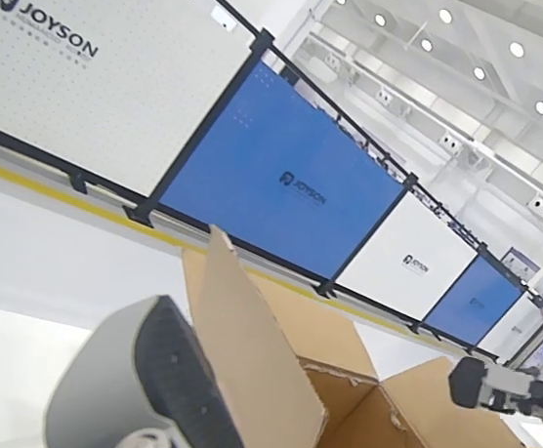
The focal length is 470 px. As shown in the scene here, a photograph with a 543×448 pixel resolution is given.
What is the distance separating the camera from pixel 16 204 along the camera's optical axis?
225.5 centimetres

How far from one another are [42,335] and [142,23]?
2.072 meters

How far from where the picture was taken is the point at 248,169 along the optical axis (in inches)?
118.60

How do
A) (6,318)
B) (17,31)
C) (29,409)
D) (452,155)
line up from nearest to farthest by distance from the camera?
1. (29,409)
2. (6,318)
3. (17,31)
4. (452,155)

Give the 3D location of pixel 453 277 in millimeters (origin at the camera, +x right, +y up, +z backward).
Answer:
(1807, -506, -4506)

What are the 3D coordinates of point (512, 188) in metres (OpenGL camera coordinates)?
(4.497, 0.786, -8.371)

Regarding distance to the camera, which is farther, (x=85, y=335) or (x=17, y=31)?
(x=17, y=31)

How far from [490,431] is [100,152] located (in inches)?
96.38

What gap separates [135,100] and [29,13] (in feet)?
1.635

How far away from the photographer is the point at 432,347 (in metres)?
4.620

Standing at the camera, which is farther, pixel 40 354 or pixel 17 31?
pixel 17 31

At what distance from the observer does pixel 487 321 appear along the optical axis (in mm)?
5377

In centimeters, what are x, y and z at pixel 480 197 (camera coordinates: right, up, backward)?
(393.0, 60.5, -859.9)

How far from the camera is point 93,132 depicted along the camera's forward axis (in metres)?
2.592

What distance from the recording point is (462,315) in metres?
4.995

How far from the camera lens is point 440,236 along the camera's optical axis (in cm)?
404.9

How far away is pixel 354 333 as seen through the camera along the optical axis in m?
0.719

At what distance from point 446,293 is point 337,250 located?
1693 mm

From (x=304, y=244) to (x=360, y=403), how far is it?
2.823m

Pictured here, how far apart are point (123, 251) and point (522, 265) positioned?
24.984ft

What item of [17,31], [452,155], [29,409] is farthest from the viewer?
[452,155]

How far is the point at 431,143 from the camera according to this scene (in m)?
8.605

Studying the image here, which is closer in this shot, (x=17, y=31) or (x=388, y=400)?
(x=388, y=400)
